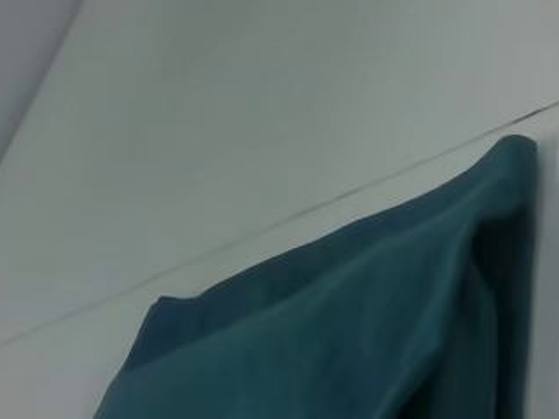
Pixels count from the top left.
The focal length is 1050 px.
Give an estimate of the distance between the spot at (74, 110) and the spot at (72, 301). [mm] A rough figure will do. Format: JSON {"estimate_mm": 353}
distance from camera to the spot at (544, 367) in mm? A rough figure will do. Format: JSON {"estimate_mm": 389}
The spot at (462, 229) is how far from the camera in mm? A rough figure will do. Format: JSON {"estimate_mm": 443}
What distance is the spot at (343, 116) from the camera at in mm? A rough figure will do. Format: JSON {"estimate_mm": 625}
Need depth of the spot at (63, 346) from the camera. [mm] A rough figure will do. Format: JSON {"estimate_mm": 728}
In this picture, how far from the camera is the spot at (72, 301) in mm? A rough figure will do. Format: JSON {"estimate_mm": 769}
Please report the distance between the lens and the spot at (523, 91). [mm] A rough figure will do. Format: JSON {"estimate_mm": 505}
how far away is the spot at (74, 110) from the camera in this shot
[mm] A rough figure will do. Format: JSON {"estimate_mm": 1074}
